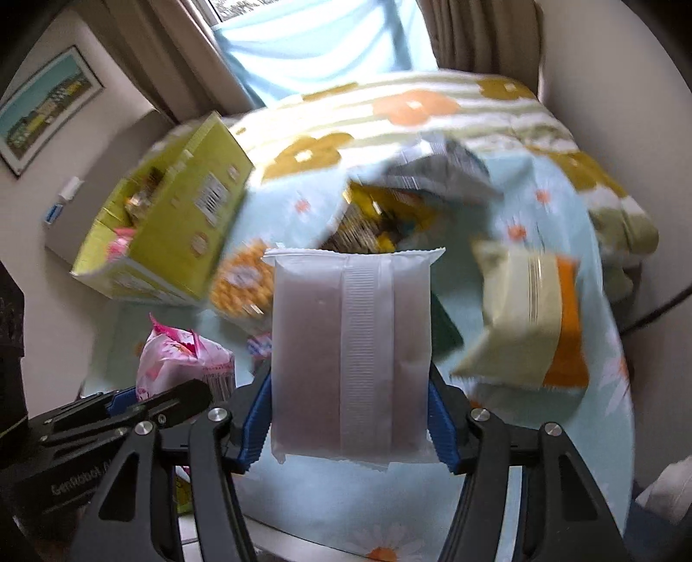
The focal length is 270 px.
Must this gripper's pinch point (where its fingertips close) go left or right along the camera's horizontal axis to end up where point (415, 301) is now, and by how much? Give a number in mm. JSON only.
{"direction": "right", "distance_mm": 26}

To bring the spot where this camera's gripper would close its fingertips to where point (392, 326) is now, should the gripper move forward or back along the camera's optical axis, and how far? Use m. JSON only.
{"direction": "back", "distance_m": 0.031}

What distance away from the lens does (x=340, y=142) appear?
737 millimetres

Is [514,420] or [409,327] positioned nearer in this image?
[409,327]

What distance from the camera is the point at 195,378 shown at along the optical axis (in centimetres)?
11.3

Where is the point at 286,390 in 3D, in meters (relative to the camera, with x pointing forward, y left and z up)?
(0.098, 0.023, -0.037)

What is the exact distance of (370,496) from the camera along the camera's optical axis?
158 millimetres

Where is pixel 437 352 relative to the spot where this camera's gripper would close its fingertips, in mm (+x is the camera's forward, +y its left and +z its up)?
(72, -72, -10)

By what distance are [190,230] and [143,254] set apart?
7.5 centimetres

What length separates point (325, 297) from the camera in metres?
0.102

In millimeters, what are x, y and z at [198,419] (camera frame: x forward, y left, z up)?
(69, 47, -40)

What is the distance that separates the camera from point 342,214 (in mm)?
225

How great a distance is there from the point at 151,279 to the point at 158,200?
90 mm

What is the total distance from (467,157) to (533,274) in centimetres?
13.1

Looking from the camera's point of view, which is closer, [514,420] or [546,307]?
[546,307]

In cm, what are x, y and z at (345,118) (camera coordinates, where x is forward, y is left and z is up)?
(80.7, 0.2, 63.6)

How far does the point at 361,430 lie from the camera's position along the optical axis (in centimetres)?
9.3

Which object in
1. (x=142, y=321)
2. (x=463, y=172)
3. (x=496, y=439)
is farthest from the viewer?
(x=142, y=321)

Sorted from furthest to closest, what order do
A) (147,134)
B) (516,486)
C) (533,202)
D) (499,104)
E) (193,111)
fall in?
(193,111) → (147,134) → (499,104) → (533,202) → (516,486)

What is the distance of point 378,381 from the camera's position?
9.5cm

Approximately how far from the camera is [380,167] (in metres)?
0.221

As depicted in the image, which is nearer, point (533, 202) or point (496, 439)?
point (496, 439)

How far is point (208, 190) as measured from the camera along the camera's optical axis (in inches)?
11.92

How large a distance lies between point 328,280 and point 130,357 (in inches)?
16.38

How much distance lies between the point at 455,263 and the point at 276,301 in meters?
0.184

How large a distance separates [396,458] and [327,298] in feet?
0.237

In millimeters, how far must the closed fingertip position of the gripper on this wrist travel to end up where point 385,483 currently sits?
114
